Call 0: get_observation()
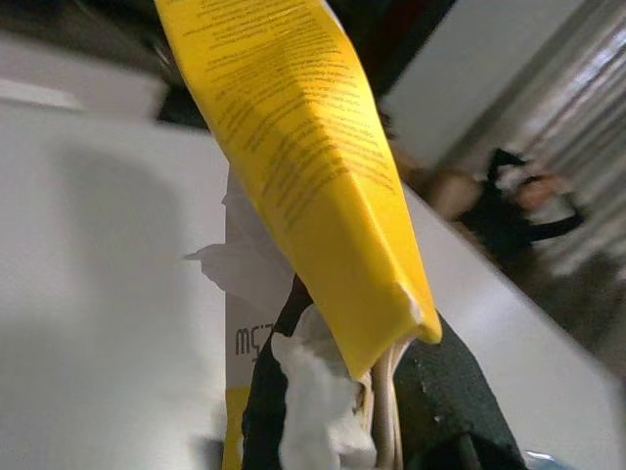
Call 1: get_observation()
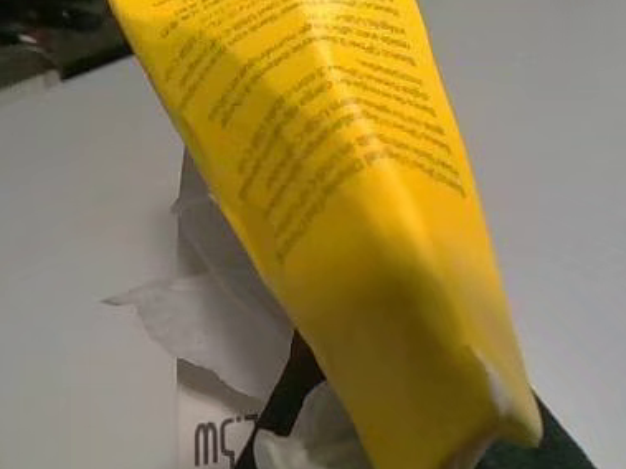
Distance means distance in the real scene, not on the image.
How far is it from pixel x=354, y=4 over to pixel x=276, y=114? 0.8 in
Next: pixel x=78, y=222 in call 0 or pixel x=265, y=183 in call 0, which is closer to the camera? pixel x=265, y=183 in call 0
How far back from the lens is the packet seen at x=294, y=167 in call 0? 2.6 in
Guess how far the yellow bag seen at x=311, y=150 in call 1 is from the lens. 2.8 in
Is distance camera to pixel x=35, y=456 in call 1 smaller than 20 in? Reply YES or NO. YES
